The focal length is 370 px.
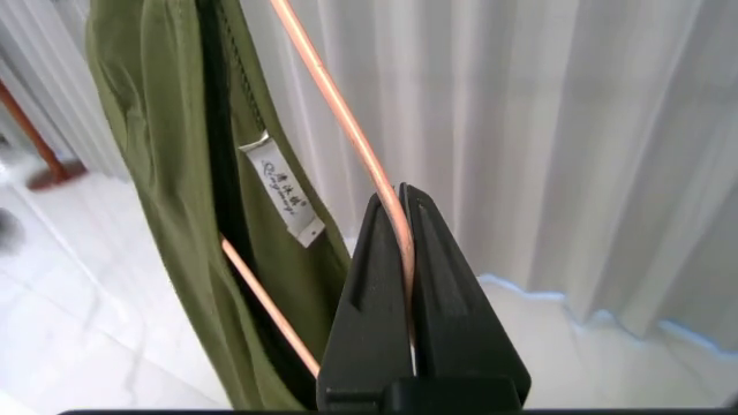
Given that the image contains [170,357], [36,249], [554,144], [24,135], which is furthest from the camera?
[24,135]

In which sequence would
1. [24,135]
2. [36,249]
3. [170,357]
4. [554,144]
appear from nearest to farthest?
[554,144] < [170,357] < [36,249] < [24,135]

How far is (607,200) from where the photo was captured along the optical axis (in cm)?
103.2

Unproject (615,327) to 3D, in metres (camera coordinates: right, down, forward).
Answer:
(0.825, 0.403, 1.231)

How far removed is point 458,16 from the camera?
37.49 inches

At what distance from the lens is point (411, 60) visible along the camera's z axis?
108.0 centimetres

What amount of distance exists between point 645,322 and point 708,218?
39.7 cm

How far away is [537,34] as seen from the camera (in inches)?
35.35

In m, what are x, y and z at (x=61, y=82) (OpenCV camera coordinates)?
(-1.723, -0.703, 2.076)

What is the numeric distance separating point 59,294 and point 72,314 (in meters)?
0.169

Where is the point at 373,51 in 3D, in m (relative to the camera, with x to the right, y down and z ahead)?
(0.017, -0.467, 1.119)

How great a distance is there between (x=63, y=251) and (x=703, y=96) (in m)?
2.537

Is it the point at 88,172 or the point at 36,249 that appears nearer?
the point at 36,249

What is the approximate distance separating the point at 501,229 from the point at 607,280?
1.145ft

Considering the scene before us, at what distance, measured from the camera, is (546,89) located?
3.131 ft

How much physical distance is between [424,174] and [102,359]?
4.417 feet

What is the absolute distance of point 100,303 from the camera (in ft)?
5.101

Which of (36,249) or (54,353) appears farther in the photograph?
(36,249)

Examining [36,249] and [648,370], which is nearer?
[648,370]

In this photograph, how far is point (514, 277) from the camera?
1384mm

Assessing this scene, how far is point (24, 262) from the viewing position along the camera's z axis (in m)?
1.816

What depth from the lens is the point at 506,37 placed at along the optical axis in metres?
0.933

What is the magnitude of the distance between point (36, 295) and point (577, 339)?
2186 millimetres
